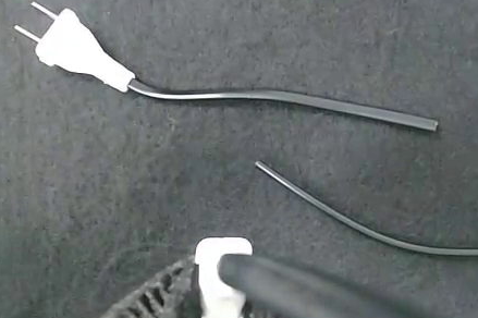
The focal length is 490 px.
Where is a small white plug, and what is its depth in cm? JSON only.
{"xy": [70, 48], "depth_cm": 21.0}
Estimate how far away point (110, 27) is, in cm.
21.1
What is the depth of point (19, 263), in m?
0.218
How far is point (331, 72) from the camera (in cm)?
19.7
